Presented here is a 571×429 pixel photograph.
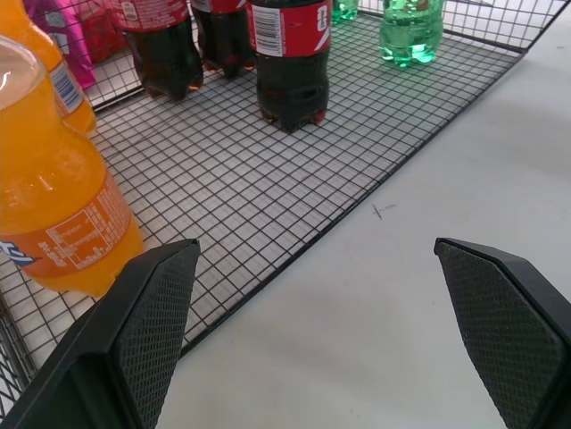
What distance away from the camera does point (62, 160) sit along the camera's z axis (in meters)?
0.154

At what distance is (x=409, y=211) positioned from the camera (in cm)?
23.2

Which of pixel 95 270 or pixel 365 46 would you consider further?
pixel 365 46

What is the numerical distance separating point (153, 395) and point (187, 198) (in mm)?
196

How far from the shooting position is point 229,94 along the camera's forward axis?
1.139 ft

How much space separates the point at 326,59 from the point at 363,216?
125 millimetres

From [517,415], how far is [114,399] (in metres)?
0.076

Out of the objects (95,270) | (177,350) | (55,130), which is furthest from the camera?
(95,270)

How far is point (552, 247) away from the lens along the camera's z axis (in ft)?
0.680

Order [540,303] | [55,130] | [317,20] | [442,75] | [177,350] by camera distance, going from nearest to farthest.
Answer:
1. [540,303]
2. [177,350]
3. [55,130]
4. [317,20]
5. [442,75]

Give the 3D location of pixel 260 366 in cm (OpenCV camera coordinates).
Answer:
(-1.2, 7.4, 17.4)

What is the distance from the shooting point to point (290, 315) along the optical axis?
0.191 metres

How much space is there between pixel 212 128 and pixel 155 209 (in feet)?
0.326

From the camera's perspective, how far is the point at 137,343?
6.5cm

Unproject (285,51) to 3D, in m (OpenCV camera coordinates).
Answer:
(0.001, -0.116, 0.246)

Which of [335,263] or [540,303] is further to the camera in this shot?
[335,263]

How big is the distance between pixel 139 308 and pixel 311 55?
0.233 meters

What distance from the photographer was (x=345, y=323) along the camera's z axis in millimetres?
185

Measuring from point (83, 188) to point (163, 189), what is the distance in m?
0.102

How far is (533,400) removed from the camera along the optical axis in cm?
6.5

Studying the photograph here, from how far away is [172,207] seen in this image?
0.251m

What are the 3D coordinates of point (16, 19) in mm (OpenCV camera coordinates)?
(-178, -131, 233)

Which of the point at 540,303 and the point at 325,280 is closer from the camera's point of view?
the point at 540,303
